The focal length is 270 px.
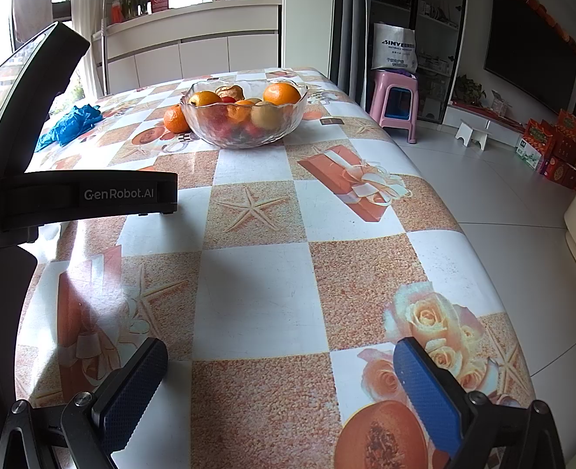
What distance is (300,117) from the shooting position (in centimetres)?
24.2

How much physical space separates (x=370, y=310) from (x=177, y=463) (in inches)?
4.41

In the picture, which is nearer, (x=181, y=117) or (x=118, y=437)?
(x=118, y=437)

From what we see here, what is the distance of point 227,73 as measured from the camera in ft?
1.768

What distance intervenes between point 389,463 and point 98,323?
0.155 m

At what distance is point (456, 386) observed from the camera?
65 millimetres

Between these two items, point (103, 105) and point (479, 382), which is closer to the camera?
point (479, 382)

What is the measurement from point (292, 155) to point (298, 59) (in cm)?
137.7

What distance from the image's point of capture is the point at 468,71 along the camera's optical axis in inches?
64.18

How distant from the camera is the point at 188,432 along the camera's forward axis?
8.0 cm

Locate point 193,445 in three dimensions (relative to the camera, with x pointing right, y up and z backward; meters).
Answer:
(-0.037, -0.081, -0.076)

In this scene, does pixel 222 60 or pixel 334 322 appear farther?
pixel 222 60

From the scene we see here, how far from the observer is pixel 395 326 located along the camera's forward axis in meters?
0.116

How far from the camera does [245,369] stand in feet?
0.336

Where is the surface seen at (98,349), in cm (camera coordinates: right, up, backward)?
(-9.6, -5.5, -10.1)

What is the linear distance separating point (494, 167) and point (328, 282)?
225.4cm

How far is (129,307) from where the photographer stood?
0.395 feet
